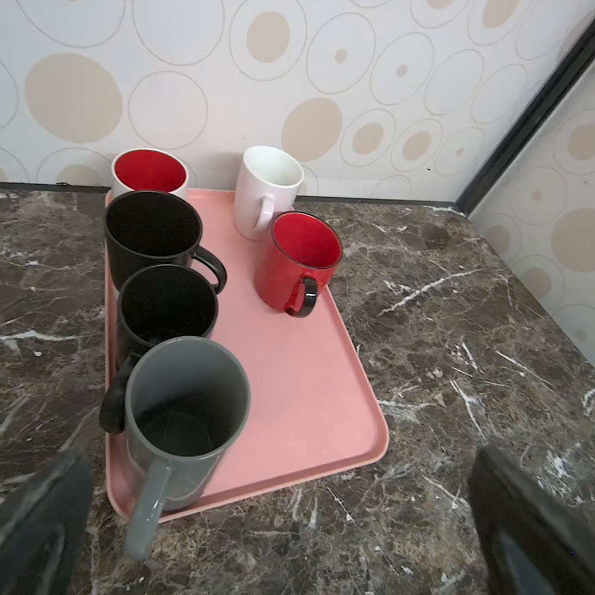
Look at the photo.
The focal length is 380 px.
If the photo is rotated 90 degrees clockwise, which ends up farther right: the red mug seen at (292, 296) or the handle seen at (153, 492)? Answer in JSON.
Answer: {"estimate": "the red mug"}
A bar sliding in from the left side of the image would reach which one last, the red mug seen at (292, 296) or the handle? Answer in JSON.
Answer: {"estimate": "the red mug"}
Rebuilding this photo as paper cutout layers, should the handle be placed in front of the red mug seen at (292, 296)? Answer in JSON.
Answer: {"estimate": "yes"}
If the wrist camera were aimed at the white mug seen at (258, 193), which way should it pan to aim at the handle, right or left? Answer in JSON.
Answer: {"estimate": "left"}
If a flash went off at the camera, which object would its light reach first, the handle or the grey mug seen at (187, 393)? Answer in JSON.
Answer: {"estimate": "the handle"}
